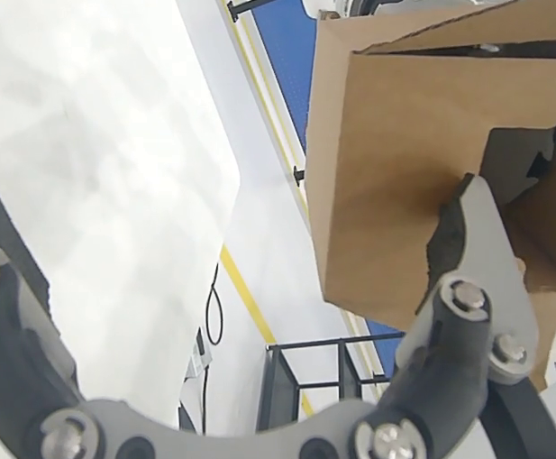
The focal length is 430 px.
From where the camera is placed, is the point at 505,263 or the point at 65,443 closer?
the point at 65,443

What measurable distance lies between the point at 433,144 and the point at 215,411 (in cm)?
191.3

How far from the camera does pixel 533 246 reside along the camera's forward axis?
0.162 m

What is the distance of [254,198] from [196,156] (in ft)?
6.904

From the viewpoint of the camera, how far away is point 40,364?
71 mm

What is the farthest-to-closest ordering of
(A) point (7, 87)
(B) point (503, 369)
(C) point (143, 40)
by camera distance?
(C) point (143, 40), (A) point (7, 87), (B) point (503, 369)

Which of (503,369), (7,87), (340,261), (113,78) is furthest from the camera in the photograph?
(113,78)

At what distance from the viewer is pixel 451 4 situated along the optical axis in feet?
0.707

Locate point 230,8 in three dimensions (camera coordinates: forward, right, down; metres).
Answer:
(2.823, -0.325, -1.543)

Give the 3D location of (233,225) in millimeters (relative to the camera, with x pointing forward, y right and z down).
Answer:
(2332, -237, -20)

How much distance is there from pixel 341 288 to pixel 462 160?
5.4cm

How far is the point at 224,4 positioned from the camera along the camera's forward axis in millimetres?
2780

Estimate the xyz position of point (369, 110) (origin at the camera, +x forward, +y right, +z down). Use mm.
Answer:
(111, 24, -31)

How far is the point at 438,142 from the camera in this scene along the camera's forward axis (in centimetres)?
11.7

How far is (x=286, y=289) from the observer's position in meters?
2.959

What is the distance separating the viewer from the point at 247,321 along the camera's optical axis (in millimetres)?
2267

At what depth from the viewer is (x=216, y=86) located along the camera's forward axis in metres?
2.428

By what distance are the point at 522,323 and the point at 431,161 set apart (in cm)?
4.6

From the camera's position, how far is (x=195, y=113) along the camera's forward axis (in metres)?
0.607

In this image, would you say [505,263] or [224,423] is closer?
[505,263]

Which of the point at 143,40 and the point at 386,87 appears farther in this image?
the point at 143,40

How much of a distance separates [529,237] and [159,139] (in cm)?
41.7

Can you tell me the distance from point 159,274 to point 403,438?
42.6 cm
